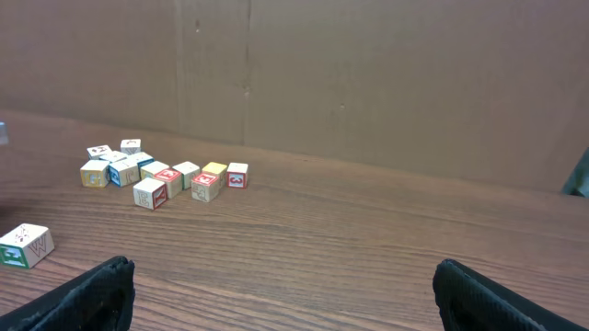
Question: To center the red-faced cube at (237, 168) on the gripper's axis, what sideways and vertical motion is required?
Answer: Go 8.8 centimeters left and 13.3 centimeters down.

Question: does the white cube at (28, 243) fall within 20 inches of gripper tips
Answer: Yes

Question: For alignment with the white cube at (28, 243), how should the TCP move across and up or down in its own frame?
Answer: You'd move 26.1 centimeters left and 12.1 centimeters down.

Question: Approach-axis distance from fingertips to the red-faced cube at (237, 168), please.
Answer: 35.7 centimeters or so.

